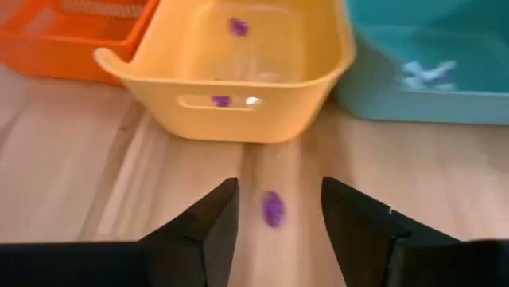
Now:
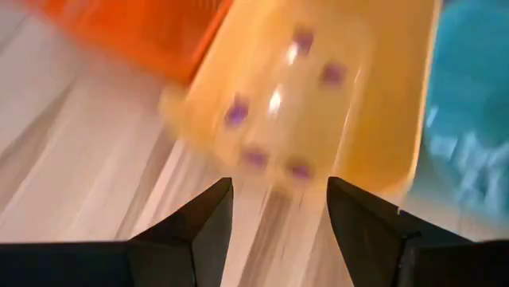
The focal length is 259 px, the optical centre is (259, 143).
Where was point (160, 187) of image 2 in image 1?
[124, 176]
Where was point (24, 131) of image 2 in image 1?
out of view
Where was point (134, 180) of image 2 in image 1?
[95, 177]
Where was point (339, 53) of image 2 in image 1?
[271, 30]
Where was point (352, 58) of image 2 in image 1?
[284, 31]
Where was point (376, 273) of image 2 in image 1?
on the gripper
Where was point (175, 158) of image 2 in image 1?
[136, 146]
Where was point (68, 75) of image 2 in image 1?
[18, 103]
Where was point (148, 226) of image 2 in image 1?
[116, 216]
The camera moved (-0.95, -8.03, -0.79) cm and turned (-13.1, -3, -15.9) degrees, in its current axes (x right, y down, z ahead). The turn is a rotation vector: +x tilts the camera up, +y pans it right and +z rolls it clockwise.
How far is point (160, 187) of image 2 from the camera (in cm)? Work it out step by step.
Match in image 1: (124, 176)
Lens distortion: small
Without the rotation = (124, 176) rotated by (13.1, 3, 15.9) degrees = (143, 81)
Parallax in y = 81 - 187 = -106 px
Pixels from centre = 81 - 143 = -62 px
Depth = (focal length × move down - pixels from centre × move ahead) / parallax = (259 × (-8.03) - (-62) × (-0.79)) / (-106) = (-2079.77 - 48.98) / (-106) = -2128.75 / (-106) = 20.1 cm
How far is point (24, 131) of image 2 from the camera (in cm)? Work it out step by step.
Match in image 1: out of view, so can't triangulate
Depth ≈ 20.6 cm
